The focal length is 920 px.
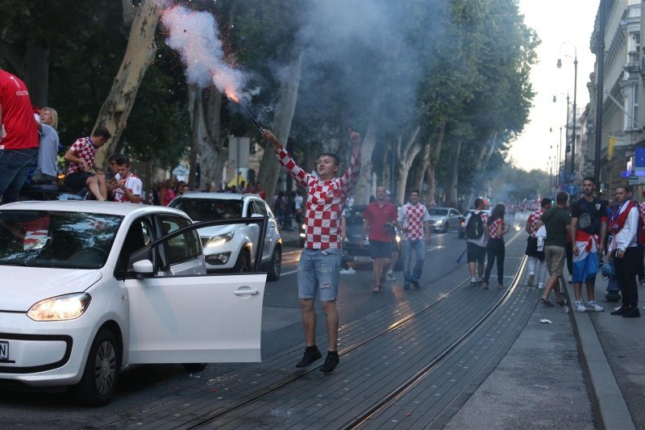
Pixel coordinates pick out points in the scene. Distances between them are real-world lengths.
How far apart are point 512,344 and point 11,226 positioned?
5.84 meters

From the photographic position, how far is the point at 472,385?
796cm

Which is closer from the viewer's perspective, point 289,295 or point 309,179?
point 309,179

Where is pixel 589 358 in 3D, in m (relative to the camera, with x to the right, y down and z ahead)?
(2.59, 1.39, 8.92)

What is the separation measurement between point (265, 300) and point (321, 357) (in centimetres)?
521

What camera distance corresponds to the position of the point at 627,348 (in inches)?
385

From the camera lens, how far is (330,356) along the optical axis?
8172 millimetres

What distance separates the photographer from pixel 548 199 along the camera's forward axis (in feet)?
55.6

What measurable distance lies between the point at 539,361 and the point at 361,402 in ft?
9.83

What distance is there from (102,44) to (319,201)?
22942 mm

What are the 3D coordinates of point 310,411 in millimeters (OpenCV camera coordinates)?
(-91, 1424, 6703)

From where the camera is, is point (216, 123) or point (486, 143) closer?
point (216, 123)

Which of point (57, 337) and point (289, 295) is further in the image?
point (289, 295)

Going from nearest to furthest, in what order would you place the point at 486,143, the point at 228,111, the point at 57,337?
the point at 57,337
the point at 228,111
the point at 486,143

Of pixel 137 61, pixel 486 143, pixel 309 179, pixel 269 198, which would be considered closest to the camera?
pixel 309 179

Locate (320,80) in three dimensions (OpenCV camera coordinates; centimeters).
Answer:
(-8, -523, 3584)

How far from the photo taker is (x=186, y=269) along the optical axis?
7938mm

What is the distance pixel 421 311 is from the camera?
1348 cm

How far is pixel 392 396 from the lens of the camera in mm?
7371

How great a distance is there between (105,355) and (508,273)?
16.1 meters

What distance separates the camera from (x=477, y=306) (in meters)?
14.4

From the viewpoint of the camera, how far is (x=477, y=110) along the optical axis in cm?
6266

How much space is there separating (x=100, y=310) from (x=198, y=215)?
32.1ft
